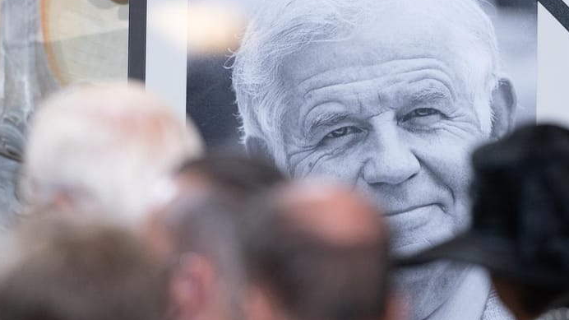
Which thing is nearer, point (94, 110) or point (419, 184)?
point (94, 110)

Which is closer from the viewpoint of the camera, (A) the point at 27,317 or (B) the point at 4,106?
(A) the point at 27,317

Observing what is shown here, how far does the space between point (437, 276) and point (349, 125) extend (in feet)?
1.85

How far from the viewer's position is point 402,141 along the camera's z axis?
429 inches

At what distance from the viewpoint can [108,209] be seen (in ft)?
19.3

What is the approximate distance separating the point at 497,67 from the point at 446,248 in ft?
17.1

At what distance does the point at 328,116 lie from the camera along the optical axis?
11.0 meters

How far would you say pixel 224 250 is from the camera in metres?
5.20

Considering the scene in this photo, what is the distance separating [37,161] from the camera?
19.3 ft

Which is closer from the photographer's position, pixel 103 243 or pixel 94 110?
pixel 103 243

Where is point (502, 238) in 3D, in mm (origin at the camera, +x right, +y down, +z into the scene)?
(361, 129, 5736)

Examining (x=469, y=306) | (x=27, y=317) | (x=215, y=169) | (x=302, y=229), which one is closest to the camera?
(x=27, y=317)

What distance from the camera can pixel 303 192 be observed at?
455 centimetres

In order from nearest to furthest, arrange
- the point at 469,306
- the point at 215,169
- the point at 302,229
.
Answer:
the point at 302,229
the point at 215,169
the point at 469,306

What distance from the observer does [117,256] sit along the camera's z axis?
3886mm

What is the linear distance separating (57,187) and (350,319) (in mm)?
1493

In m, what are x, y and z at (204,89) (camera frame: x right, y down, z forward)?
(-0.25, -0.22, 11.04)

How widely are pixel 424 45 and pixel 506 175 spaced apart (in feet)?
17.3

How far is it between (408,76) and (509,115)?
0.34m

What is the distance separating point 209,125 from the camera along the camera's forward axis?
11016mm

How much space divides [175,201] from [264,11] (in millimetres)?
5727

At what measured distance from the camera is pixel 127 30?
12142 mm

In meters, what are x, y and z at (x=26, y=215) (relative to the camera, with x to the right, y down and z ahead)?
(-0.44, 0.10, 5.90)
